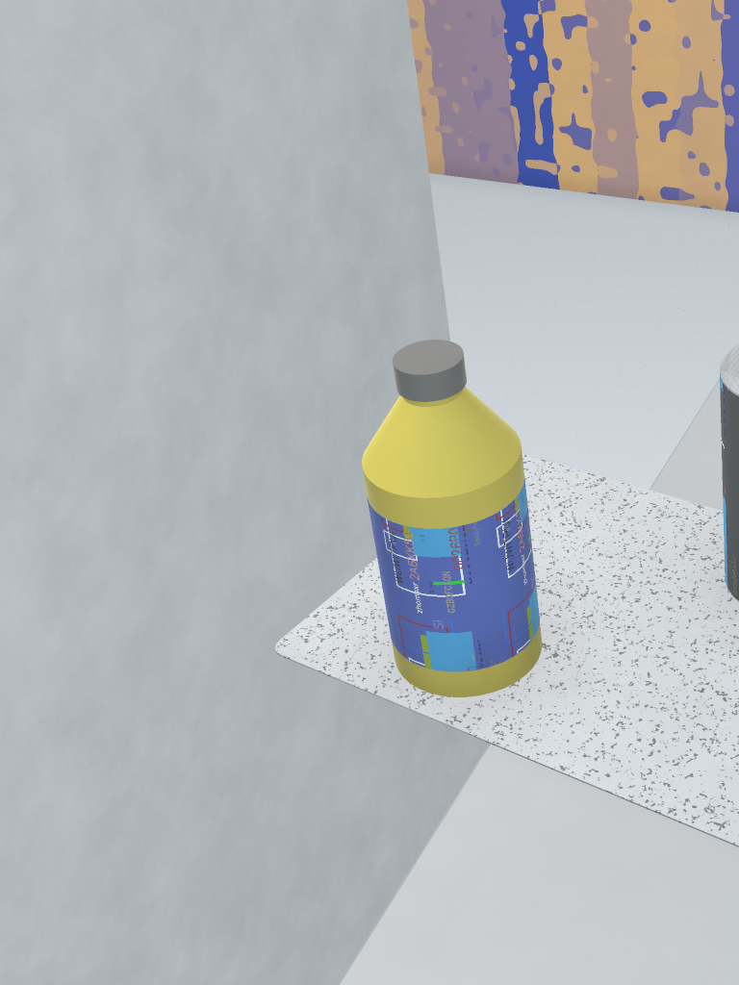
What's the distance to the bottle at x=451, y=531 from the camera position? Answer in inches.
roughly 27.0in
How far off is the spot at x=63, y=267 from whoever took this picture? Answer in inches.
roughly 34.9in
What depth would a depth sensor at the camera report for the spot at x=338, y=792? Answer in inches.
roughly 50.4in
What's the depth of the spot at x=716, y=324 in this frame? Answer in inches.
roughly 112.7in
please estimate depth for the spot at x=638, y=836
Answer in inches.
roughly 25.6in
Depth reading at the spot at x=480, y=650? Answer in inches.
roughly 28.4in
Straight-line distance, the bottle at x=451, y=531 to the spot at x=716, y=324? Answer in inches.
roughly 89.5in
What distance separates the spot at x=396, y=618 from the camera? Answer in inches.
roughly 28.7in
